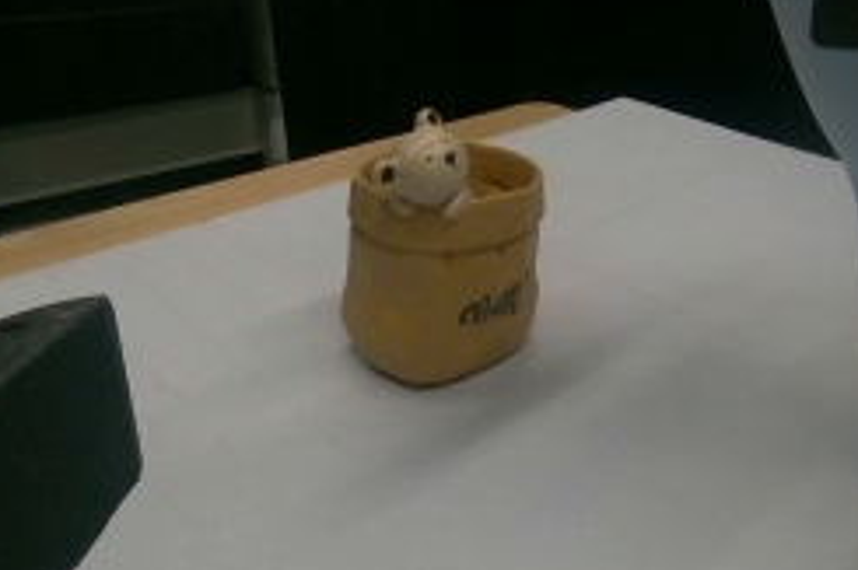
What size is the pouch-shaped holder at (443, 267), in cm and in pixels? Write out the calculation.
Actual size ≈ 10.0 cm
Edge pixels: (431, 388), (452, 133)
Size in the image = sqrt((452 - 431)^2 + (388 - 133)^2) = 256 px
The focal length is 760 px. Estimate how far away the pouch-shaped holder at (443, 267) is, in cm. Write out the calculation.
Depth = focal length * actual size / size in the image = 760 * 10.0 / 256 = 29.7 cm
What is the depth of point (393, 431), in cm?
28.7
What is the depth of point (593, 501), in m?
0.260
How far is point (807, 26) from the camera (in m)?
0.179
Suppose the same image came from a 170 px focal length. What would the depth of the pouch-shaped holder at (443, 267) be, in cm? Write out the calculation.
Depth = focal length * actual size / size in the image = 170 * 10.0 / 256 = 6.6 cm
